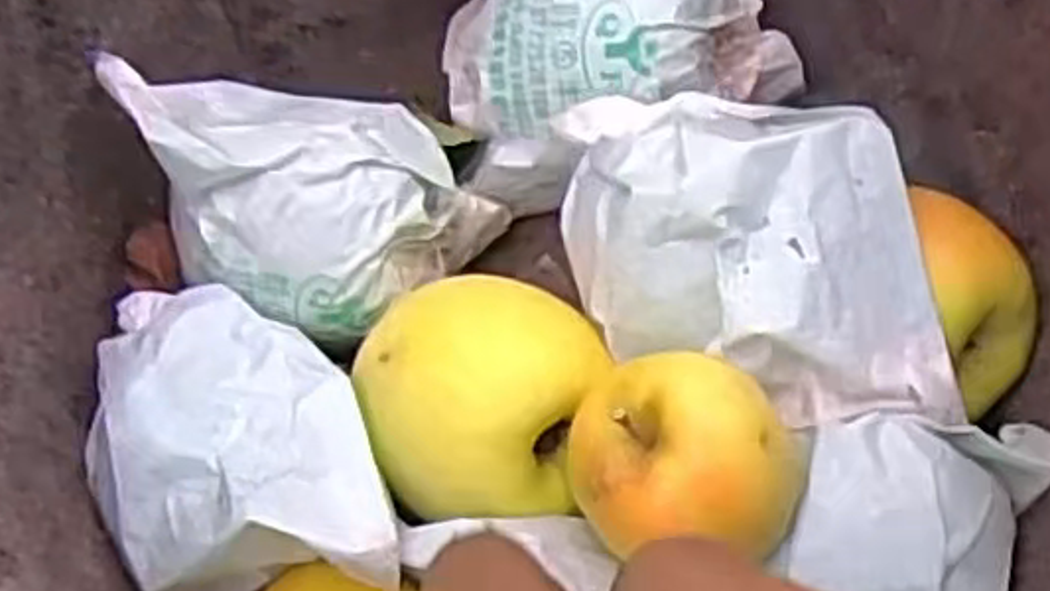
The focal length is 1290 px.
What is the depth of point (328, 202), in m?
0.404
